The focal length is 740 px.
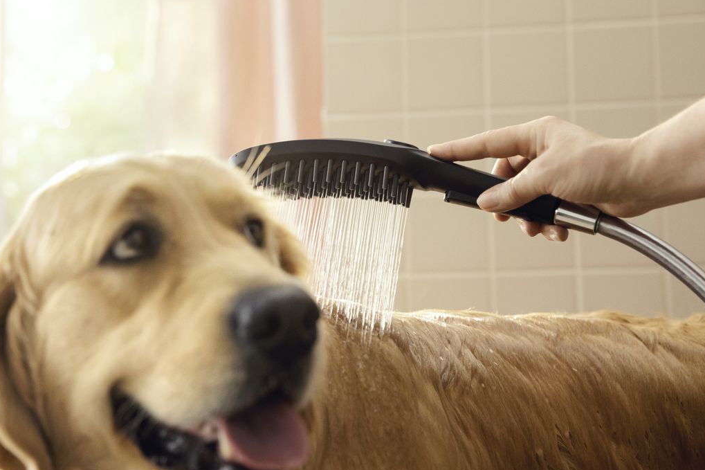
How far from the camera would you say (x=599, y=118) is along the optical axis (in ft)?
6.20

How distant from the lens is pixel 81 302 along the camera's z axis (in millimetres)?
697

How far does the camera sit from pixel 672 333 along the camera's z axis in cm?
112

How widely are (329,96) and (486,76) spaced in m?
0.41

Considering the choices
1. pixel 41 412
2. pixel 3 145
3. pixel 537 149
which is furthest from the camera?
pixel 3 145

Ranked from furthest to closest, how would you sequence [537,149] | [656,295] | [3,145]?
[3,145] → [656,295] → [537,149]

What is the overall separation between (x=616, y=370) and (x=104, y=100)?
2.31 meters

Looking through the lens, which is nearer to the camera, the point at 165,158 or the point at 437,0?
the point at 165,158

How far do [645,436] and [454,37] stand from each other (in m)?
1.24

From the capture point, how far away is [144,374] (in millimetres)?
659

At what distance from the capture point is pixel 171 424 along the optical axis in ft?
2.13

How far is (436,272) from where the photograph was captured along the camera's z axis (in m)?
1.90

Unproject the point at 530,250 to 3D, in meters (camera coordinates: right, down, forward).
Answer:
(0.45, 0.04, 1.89)

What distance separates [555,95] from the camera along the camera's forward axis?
191 cm

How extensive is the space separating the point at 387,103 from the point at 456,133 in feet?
0.64

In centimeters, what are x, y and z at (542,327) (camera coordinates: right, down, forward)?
(26, 13, 102)

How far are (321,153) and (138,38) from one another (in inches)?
82.0

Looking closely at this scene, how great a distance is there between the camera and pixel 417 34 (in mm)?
1945

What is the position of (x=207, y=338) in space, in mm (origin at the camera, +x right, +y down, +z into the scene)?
(-123, 88, 628)

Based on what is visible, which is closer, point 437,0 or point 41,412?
point 41,412

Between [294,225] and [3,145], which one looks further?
[3,145]

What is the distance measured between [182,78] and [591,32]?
1113 mm

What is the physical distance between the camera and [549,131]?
96cm
